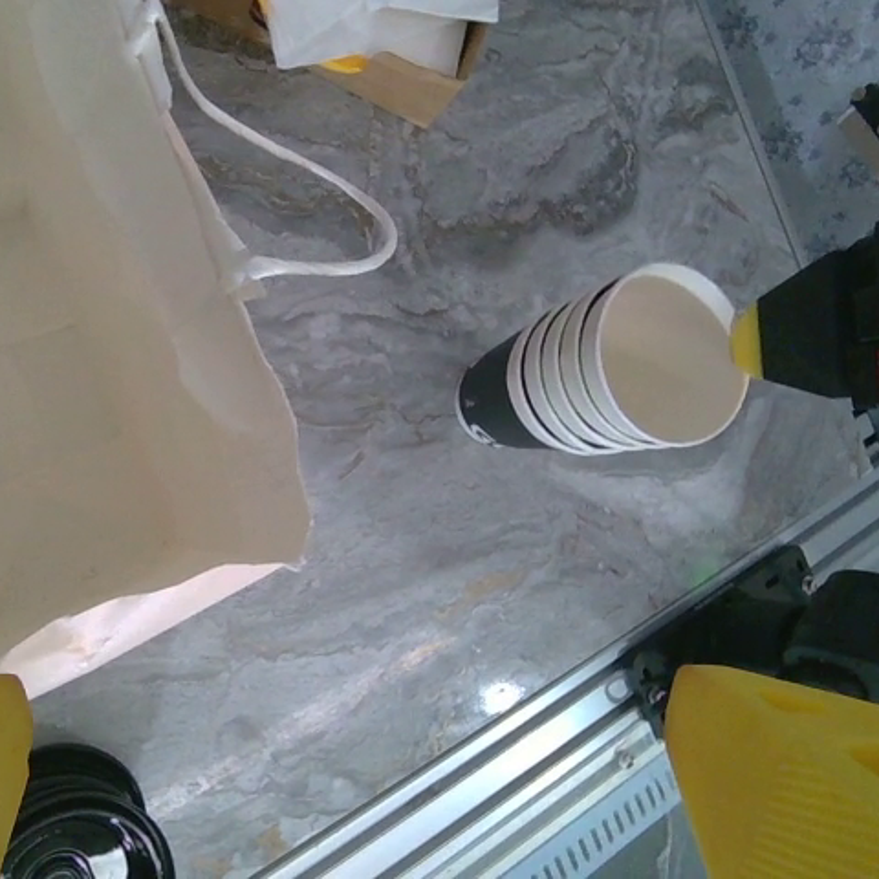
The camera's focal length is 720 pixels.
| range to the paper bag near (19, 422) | 15.8 inches. |
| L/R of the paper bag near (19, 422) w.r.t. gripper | Left. |
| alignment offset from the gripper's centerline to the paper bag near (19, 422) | Left: 7.1 inches and down: 3.6 inches. |
